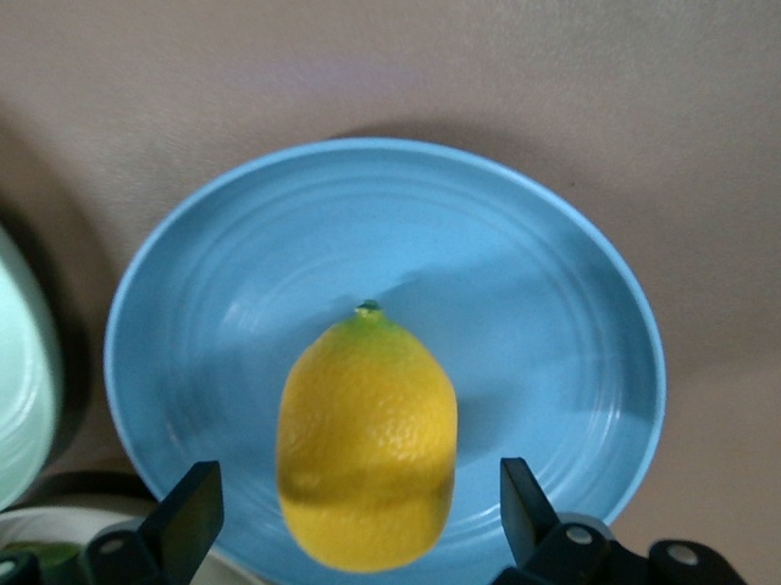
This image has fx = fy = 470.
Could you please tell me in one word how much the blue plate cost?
Unknown

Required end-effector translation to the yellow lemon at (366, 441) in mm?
3 to the right, 21 up, 27 back

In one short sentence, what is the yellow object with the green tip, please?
It is a lemon.

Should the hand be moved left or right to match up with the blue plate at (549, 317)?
right

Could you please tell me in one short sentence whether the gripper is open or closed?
The gripper is open.

